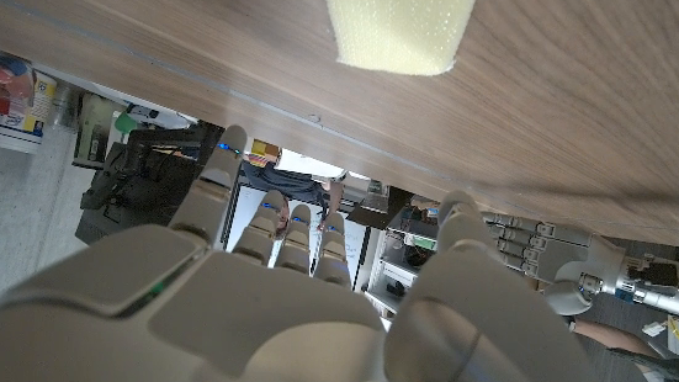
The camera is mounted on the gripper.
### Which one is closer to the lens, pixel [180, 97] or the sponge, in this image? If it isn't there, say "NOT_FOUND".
the sponge

